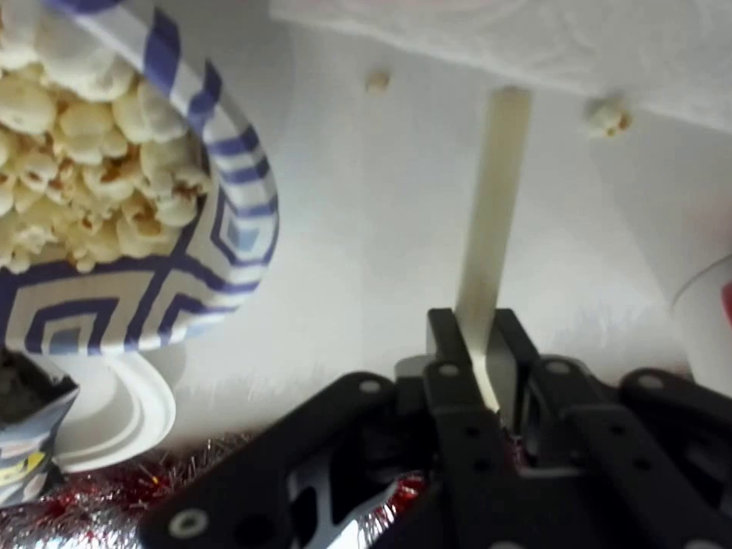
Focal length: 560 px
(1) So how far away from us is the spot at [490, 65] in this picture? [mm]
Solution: ~147 mm.
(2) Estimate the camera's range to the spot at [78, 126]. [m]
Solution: ~0.148 m.
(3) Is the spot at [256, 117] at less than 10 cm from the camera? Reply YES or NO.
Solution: NO.
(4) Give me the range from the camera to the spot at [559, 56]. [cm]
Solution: ~14.5 cm.
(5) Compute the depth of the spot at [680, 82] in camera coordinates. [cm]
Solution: ~15.0 cm.
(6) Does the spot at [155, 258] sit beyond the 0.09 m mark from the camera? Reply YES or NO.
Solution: YES.
